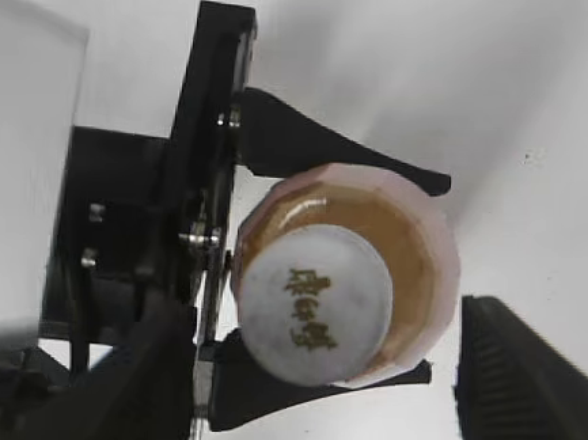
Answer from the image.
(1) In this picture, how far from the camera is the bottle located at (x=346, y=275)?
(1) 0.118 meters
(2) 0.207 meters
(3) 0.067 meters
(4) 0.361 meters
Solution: (1) 0.118 meters
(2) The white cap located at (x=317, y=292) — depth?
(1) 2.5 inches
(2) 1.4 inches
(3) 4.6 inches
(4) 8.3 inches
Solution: (3) 4.6 inches
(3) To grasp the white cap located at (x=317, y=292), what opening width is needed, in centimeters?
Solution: 2.8 centimeters
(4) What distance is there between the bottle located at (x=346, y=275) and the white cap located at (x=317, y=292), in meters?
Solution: 0.006 meters
